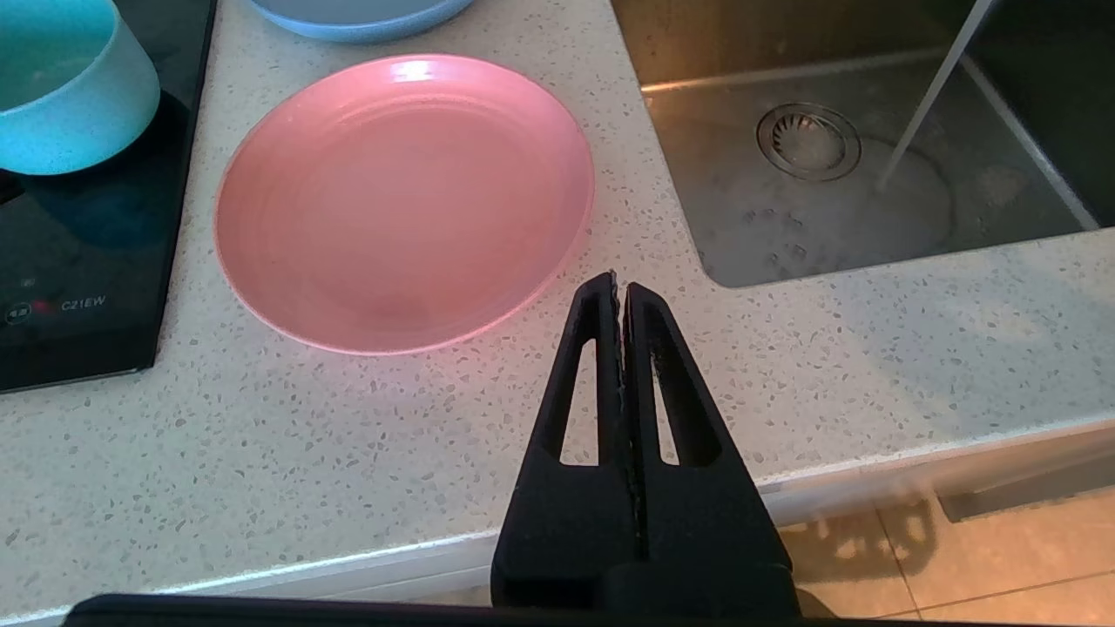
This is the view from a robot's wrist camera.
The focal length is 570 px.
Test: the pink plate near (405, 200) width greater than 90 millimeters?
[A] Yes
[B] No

A

